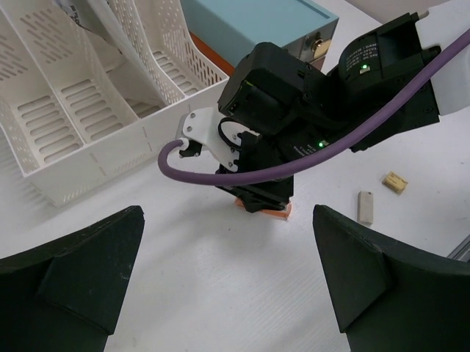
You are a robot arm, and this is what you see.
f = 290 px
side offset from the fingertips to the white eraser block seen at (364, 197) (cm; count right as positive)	21
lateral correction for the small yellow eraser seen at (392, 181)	right
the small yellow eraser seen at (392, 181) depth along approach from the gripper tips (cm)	21
